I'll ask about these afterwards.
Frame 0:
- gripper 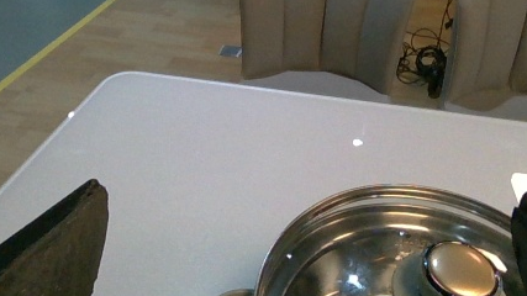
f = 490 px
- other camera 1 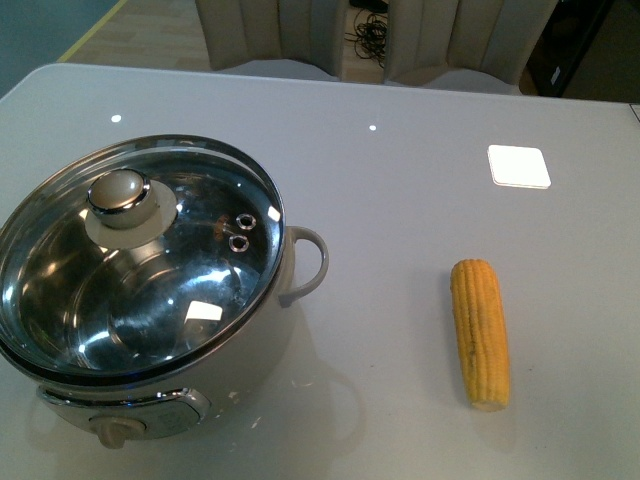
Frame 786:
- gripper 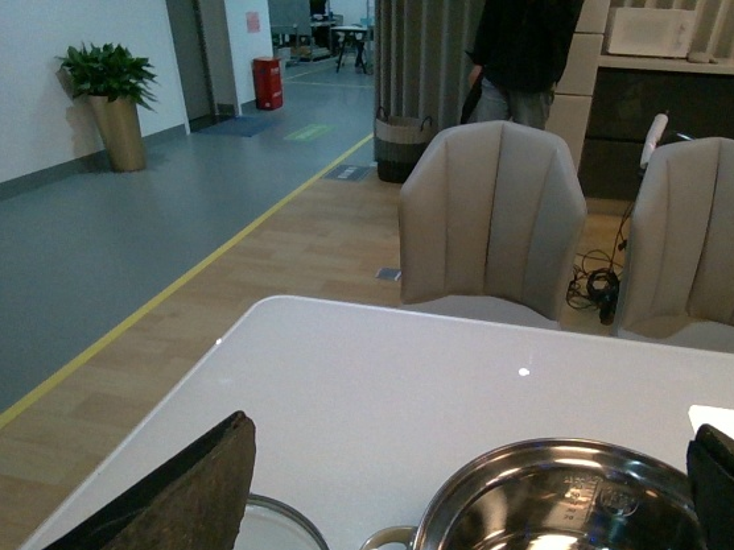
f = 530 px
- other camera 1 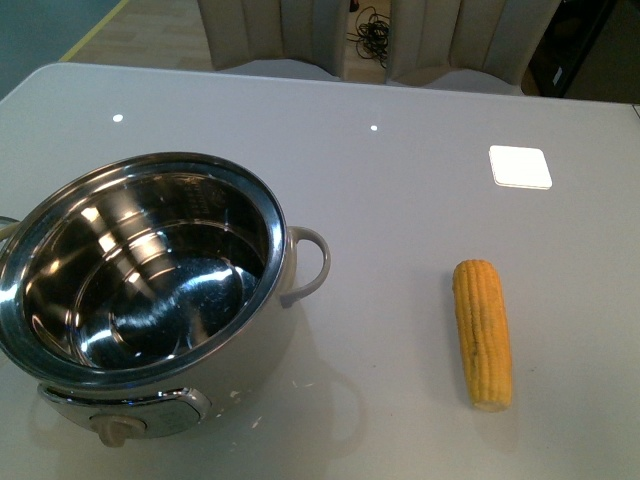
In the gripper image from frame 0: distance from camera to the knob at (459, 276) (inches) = 10.9
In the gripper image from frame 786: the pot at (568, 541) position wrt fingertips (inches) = right 4.1, down 10.9 and forward 7.4
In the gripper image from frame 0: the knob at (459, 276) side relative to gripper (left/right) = right
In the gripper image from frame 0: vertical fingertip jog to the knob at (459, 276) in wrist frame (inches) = down 6.1
